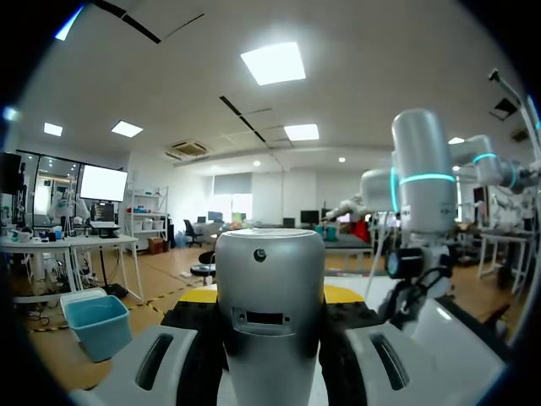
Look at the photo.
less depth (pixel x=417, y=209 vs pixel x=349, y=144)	Pixel x=417, y=209
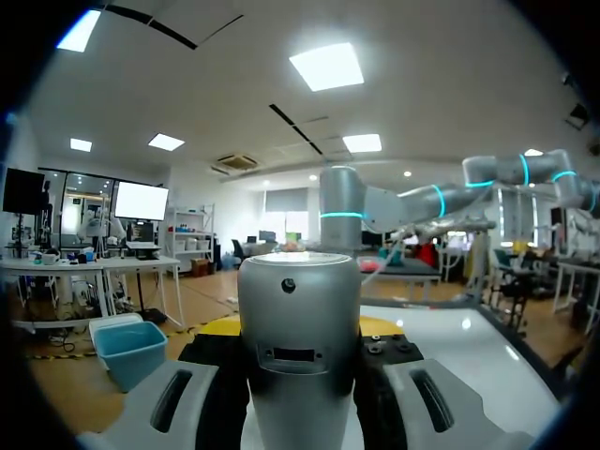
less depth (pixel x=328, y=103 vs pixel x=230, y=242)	Pixel x=328, y=103
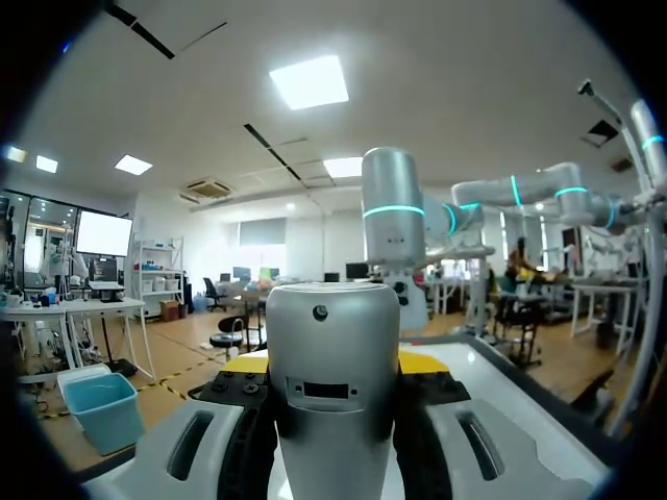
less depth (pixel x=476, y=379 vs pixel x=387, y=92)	Pixel x=476, y=379
